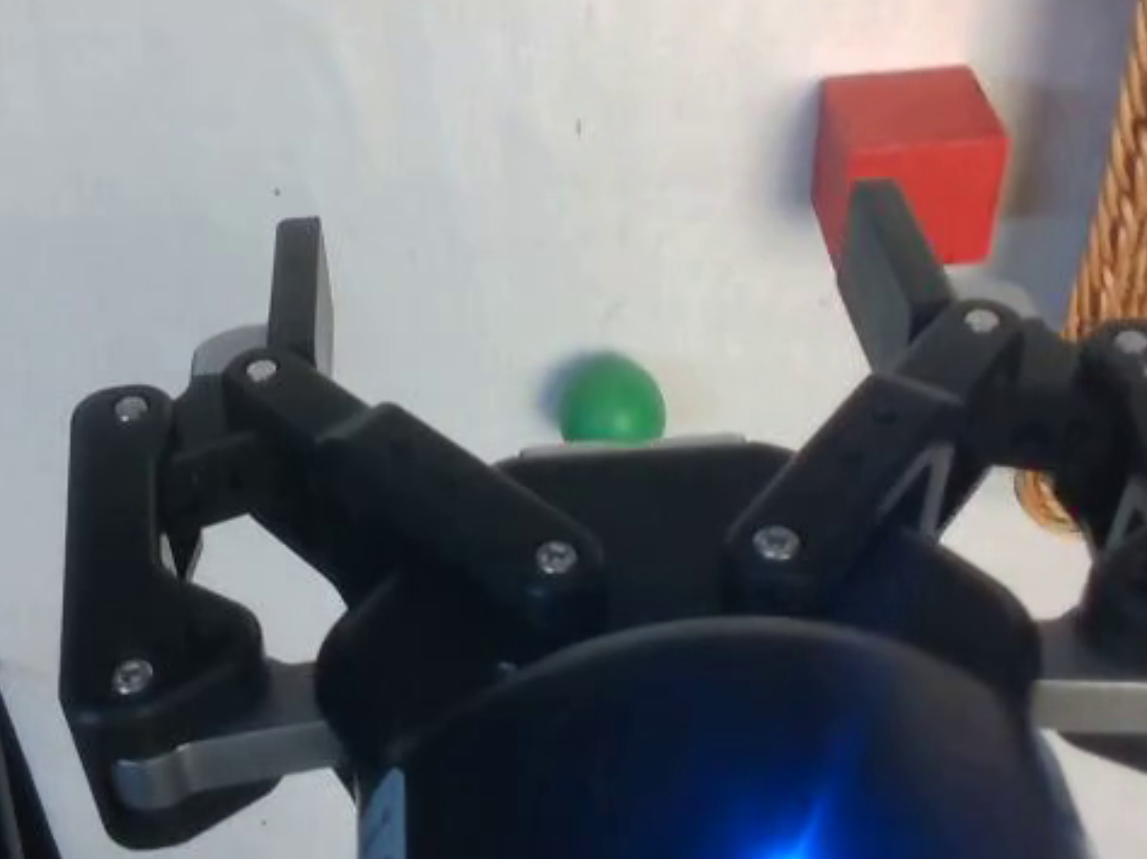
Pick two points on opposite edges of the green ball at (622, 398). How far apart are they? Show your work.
True size ≈ 3.9 cm
Edges: (560, 398), (661, 398)
Size in the image = 661 − 560 = 101 px
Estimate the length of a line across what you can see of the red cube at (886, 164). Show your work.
True size ≈ 6.5 cm
Edges: (814, 164), (1005, 164)
Size in the image = 1005 − 814 = 191 px
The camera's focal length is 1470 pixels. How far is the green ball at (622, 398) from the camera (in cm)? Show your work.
Depth = focal length × true size ÷ size in the image = 1470 × 3.9 ÷ 101 = 56.8 cm
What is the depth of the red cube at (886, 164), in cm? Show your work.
Depth = focal length × true size ÷ size in the image = 1470 × 6.5 ÷ 191 = 50.0 cm
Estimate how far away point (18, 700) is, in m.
0.752
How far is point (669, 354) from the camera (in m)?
0.591
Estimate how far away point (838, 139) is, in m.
0.487
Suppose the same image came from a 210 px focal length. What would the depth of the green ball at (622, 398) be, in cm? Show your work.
Depth = focal length × true size ÷ size in the image = 210 × 3.9 ÷ 101 = 8.1 cm
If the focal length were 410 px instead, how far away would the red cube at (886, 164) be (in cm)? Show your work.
Depth = focal length × true size ÷ size in the image = 410 × 6.5 ÷ 191 = 14.0 cm
